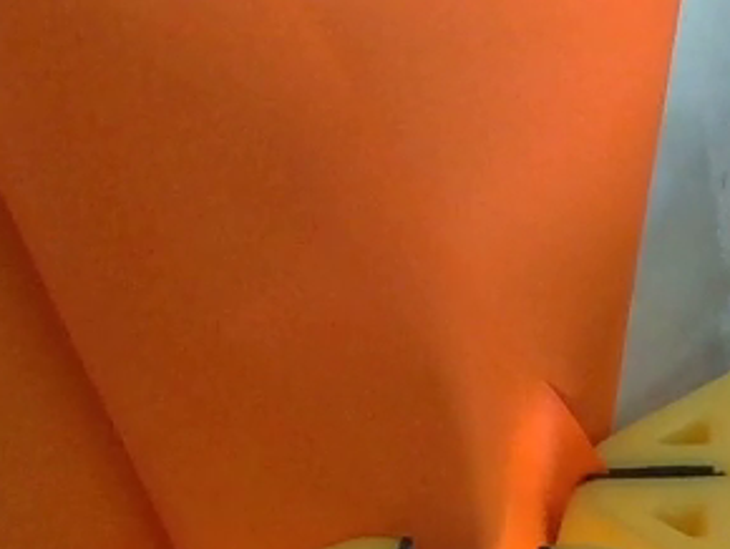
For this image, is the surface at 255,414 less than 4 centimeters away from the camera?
nope
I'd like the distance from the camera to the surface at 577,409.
11.3 centimeters
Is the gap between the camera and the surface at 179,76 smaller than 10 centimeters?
yep
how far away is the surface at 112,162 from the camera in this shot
7.1 centimeters
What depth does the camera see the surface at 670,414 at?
11.7 centimeters
